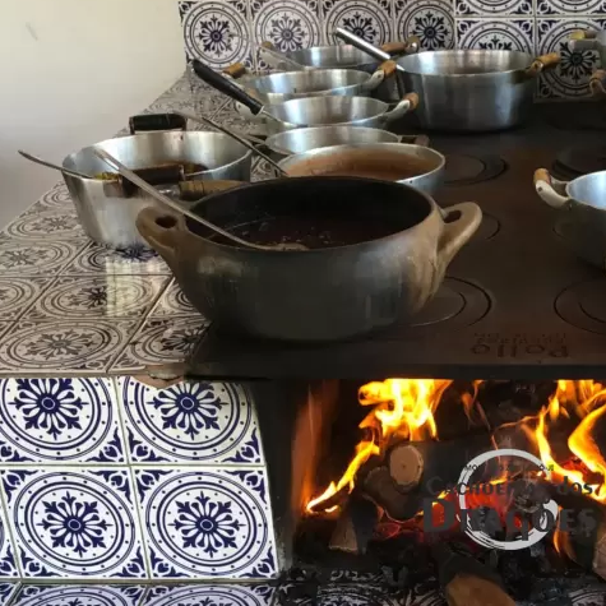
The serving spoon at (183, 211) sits 1.65 m from the camera.
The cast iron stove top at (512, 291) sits 1.82 m from the camera.
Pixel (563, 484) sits 1.81 m from the camera.
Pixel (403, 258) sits 1.61 m from the camera.
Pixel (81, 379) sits 1.68 m from the camera.
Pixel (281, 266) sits 1.57 m from the camera.
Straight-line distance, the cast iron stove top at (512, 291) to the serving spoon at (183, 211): 0.40 m.
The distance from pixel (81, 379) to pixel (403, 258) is 0.39 m.
